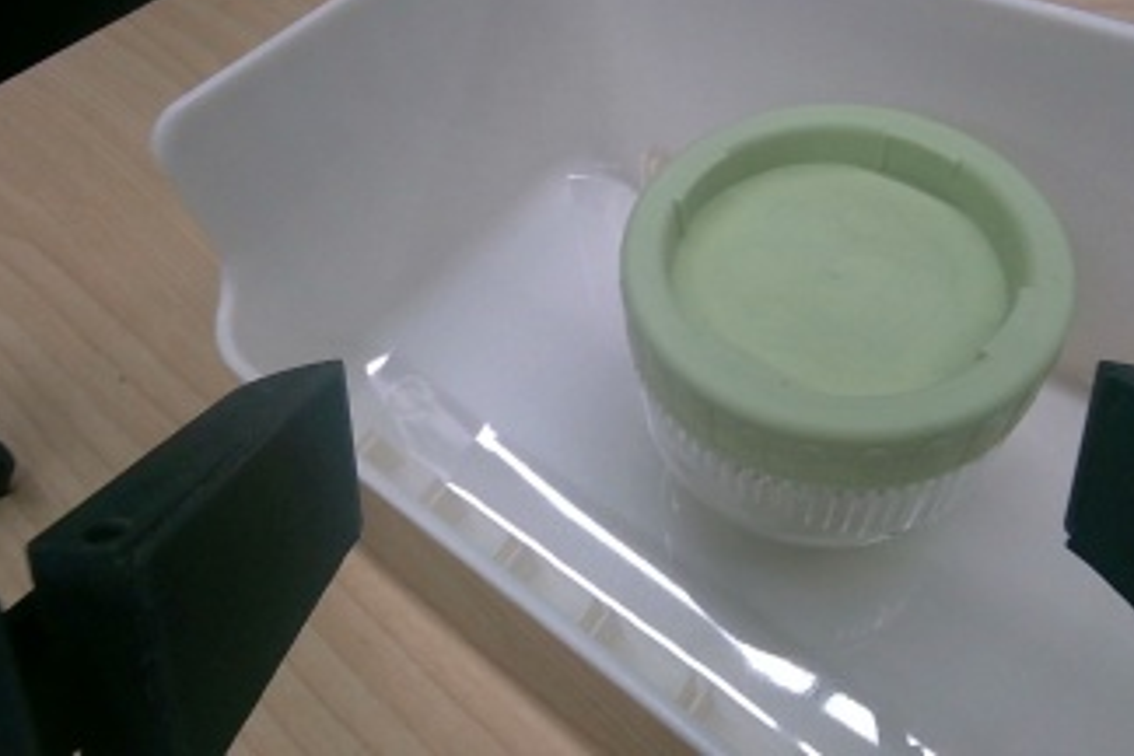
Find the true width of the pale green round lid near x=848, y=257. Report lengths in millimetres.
76 millimetres.

